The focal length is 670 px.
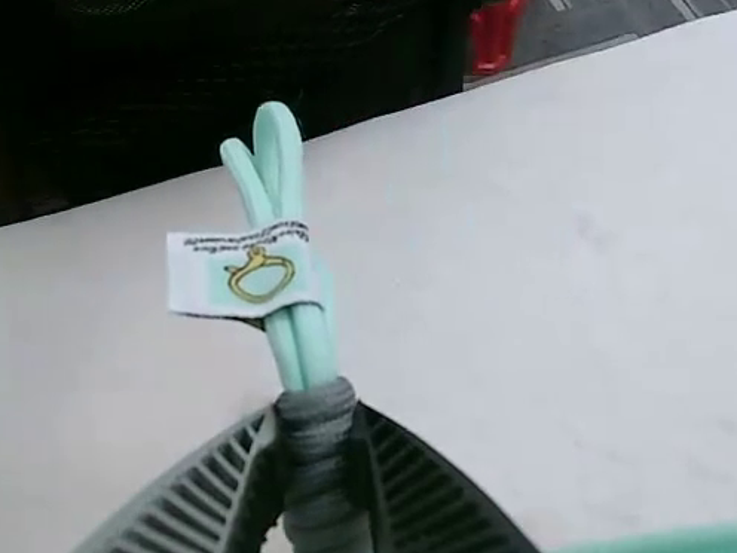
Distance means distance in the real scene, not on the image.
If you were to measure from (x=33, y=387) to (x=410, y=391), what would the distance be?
0.675 feet

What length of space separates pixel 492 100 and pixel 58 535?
0.356 m

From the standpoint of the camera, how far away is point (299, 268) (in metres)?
0.137

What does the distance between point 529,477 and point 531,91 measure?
0.247m

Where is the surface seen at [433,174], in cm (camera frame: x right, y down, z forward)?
(4.0, -6.2, 41.7)

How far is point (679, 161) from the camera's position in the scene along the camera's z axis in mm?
417

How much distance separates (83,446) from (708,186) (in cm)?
38.1

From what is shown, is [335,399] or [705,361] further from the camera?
[705,361]

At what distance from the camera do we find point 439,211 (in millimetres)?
405

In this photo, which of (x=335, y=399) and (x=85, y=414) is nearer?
(x=335, y=399)

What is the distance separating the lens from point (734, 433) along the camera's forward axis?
341 millimetres

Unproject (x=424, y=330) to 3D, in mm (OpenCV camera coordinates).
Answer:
(31, 30, 369)

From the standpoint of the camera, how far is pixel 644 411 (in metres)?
0.347

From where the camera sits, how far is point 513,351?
363mm

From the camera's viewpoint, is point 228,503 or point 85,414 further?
point 85,414

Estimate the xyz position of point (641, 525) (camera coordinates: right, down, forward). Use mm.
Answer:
(128, 118, 321)

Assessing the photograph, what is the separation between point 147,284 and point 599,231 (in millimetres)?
263

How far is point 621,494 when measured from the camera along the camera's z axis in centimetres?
32.8

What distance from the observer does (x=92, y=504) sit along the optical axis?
0.329 meters

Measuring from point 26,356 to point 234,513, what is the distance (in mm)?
316

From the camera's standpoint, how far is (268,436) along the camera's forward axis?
12.2 cm
